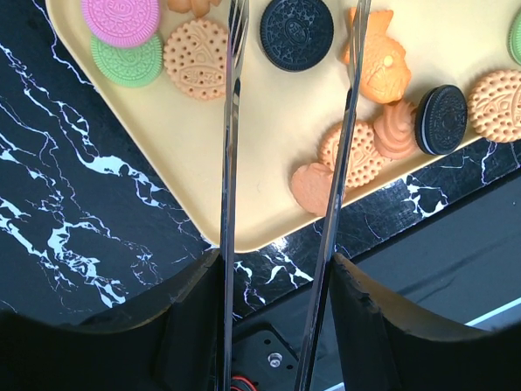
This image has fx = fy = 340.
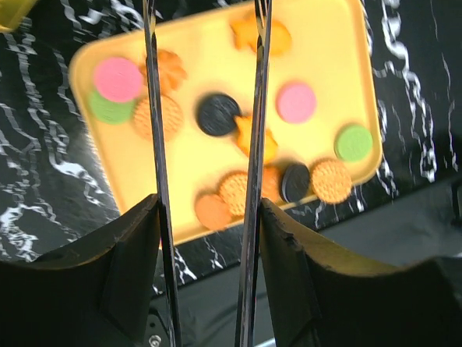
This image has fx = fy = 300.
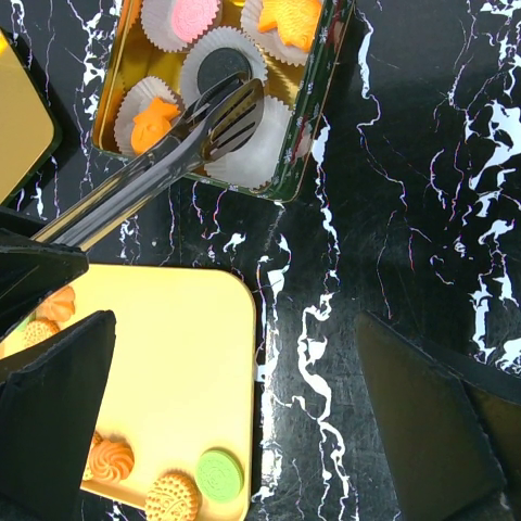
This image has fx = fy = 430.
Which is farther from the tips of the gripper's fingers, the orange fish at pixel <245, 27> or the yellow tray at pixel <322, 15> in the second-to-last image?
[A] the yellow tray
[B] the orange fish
[A] the yellow tray
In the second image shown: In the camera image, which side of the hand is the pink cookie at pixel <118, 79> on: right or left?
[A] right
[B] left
[B] left
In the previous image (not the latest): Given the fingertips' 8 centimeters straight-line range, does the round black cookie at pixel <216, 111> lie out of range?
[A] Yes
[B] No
[A] Yes
